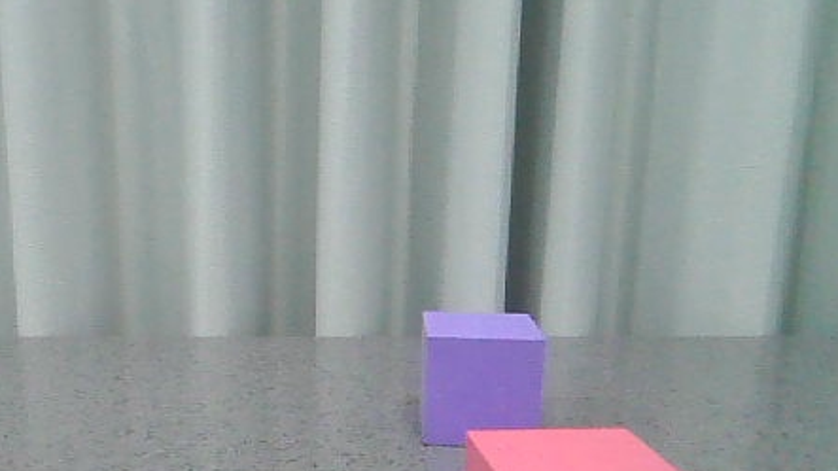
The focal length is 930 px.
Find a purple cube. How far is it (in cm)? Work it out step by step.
Location: (483, 360)
Opposite edges: (425, 377), (542, 380)
Size in the image = √((542 - 425)² + (380 - 377)²) = 117 px
True size ≈ 6.0 cm
Distance = focal length × true size / size in the image = 930 × 6.0 / 117 = 47.7 cm
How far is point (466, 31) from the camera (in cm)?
67.7
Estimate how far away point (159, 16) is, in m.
0.683
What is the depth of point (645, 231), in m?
0.731
